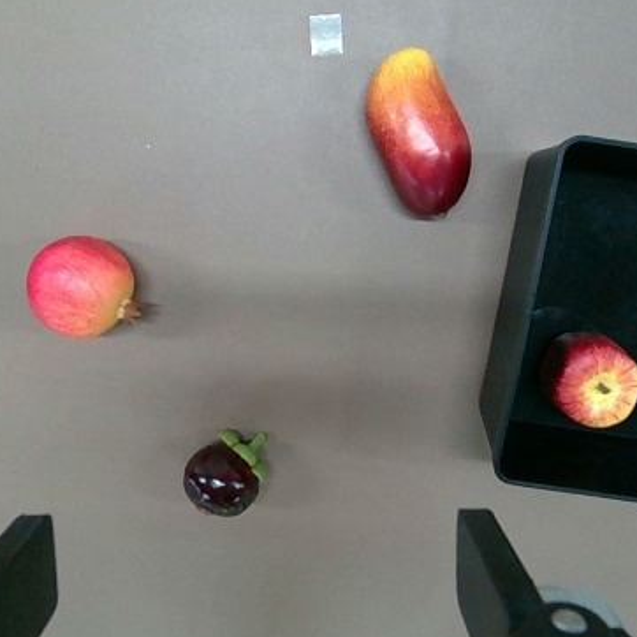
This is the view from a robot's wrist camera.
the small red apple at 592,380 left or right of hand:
right
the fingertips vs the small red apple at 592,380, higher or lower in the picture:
lower
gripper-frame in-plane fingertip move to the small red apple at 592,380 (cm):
22.2 to the right, then 4.8 down
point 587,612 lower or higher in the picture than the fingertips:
lower
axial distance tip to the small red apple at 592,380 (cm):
33.1
